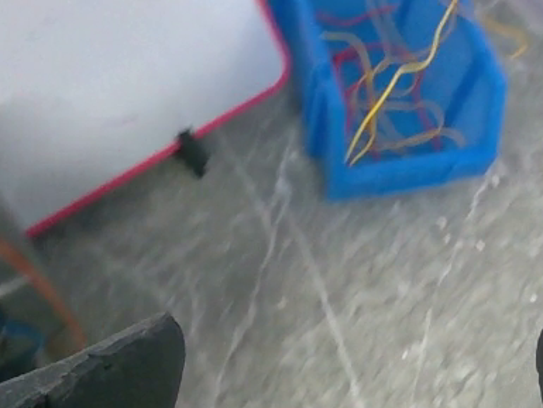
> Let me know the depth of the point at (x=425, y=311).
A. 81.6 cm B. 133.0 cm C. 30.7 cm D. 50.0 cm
D. 50.0 cm
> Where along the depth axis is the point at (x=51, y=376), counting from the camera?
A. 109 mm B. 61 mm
A. 109 mm
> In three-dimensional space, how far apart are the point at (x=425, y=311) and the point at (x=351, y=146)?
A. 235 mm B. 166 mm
B. 166 mm
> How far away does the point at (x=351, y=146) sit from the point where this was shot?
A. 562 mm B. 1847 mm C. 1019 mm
A. 562 mm
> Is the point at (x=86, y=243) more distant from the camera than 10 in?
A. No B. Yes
B. Yes
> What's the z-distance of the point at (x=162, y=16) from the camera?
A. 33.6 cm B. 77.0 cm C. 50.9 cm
C. 50.9 cm
